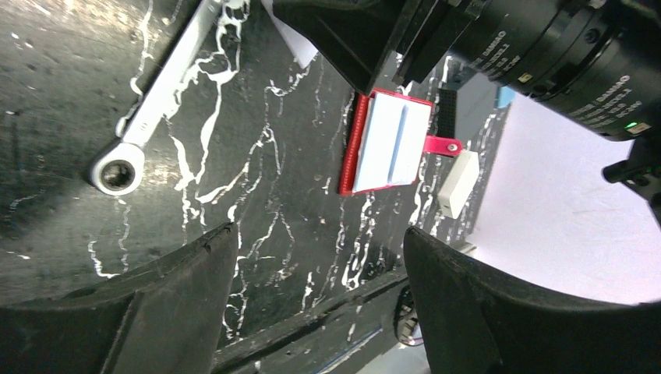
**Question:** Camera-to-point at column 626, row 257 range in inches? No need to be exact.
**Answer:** 25 inches.

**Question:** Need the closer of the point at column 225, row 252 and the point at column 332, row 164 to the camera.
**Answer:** The point at column 225, row 252.

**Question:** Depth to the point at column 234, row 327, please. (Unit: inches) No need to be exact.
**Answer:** 11 inches.

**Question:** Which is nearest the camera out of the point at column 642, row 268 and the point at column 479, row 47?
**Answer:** The point at column 479, row 47.

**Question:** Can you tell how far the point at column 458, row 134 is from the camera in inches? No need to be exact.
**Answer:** 18 inches.

